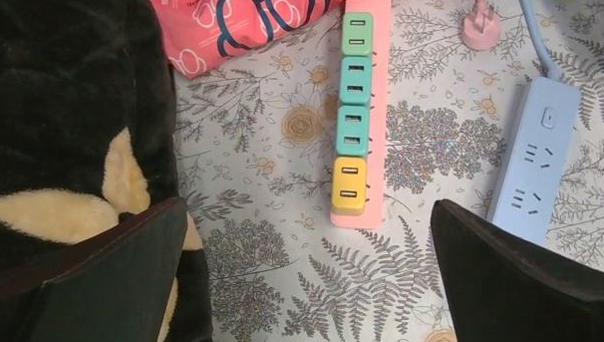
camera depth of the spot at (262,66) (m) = 0.433
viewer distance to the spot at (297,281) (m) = 0.383
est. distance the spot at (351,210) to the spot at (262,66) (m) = 0.190
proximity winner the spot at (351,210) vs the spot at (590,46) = spot at (351,210)
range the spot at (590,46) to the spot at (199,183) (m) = 0.403
